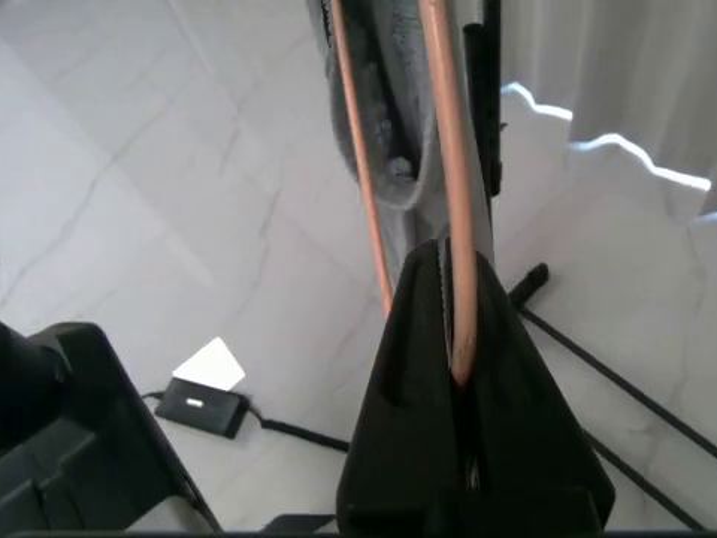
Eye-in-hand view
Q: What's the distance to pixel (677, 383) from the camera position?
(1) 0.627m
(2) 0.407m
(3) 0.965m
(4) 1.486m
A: (3) 0.965m
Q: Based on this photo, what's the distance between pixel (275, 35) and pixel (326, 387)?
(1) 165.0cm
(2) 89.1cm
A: (1) 165.0cm
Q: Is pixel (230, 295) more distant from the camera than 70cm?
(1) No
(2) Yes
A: (2) Yes
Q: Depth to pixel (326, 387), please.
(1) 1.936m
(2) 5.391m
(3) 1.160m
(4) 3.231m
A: (3) 1.160m
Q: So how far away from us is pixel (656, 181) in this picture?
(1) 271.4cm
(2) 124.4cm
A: (2) 124.4cm
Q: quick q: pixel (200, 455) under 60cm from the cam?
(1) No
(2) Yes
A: (1) No
